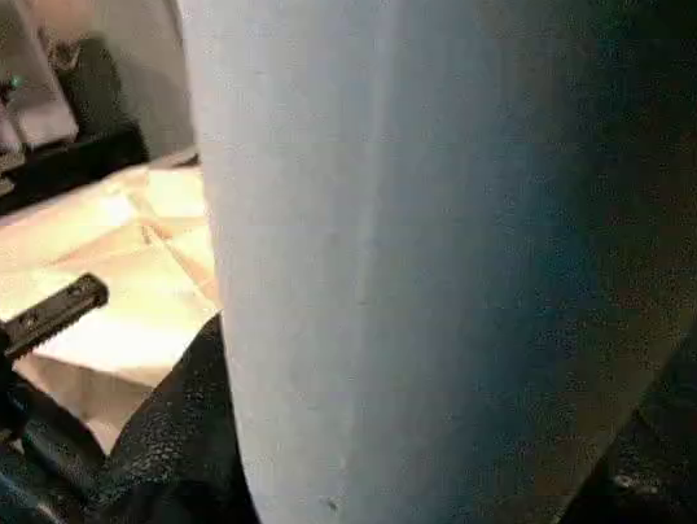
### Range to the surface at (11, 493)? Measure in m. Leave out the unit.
0.158

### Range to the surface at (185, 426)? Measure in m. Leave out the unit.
0.072

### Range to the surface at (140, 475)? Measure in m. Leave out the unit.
0.066

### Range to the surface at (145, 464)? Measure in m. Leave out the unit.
0.067

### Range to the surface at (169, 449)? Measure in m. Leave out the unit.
0.069

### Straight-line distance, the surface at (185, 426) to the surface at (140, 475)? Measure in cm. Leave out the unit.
0.9

